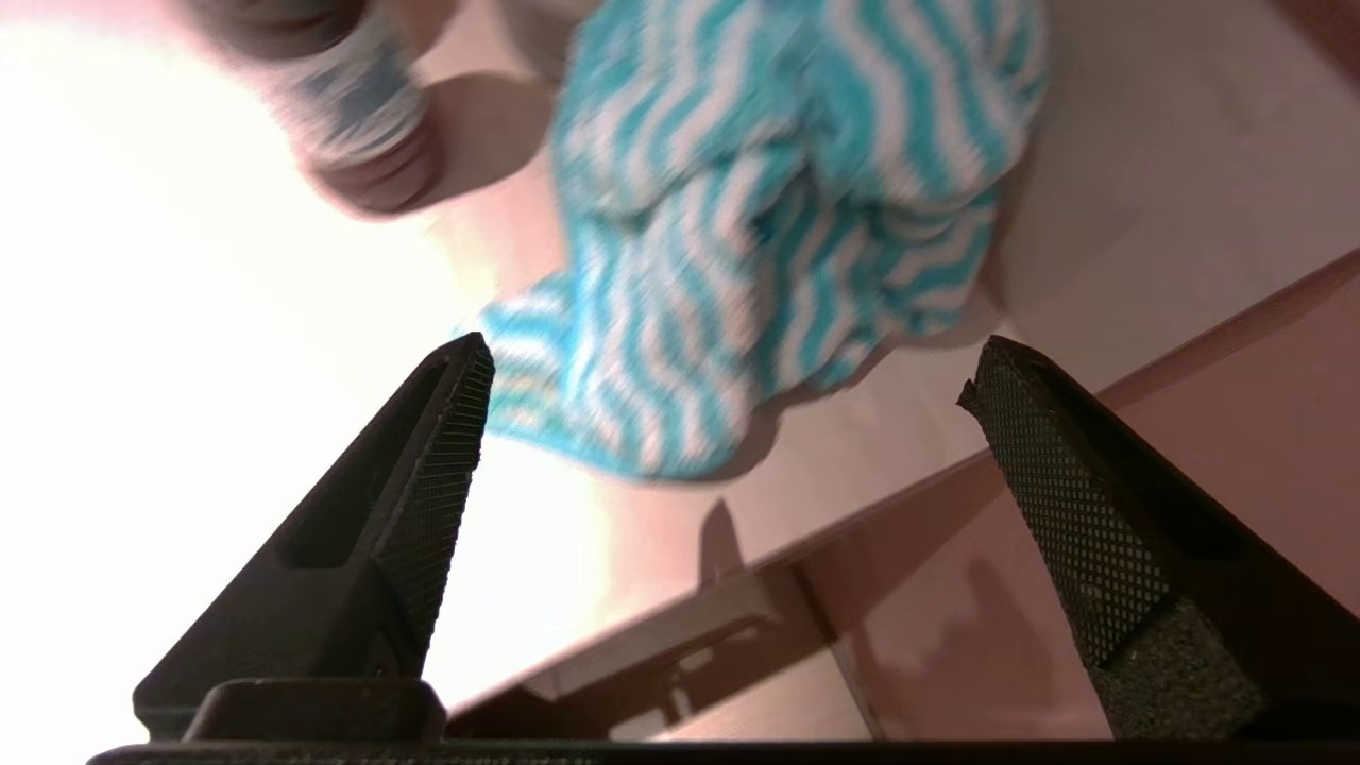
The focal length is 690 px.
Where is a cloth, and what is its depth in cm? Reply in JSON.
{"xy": [791, 134], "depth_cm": 19.4}
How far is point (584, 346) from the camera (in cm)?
26.7
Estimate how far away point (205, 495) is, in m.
0.28
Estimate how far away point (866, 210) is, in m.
0.25
